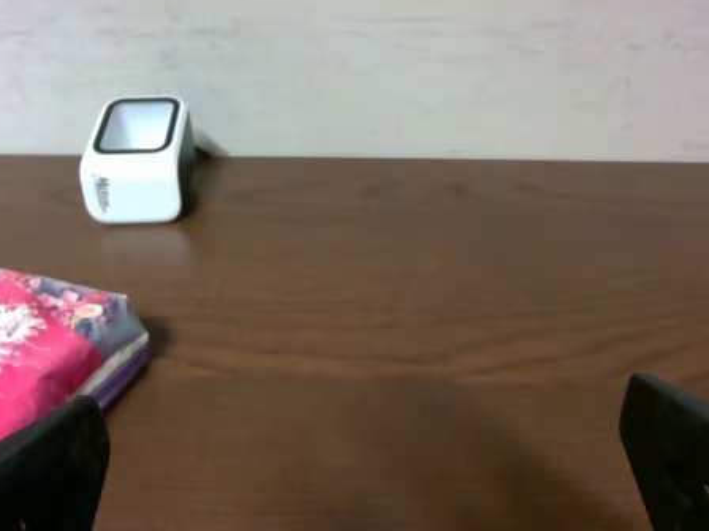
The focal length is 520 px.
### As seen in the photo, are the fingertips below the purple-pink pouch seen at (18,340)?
Yes.

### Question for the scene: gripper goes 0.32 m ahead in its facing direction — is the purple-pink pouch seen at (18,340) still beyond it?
No.

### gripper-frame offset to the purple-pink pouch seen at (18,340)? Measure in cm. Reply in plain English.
Using the gripper's own axes, the move from the fingertips to the purple-pink pouch seen at (18,340) is 17.1 cm left, 8.2 cm down and 14.4 cm forward.

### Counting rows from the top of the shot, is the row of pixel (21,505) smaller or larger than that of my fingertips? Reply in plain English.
The row number is larger for pixel (21,505).

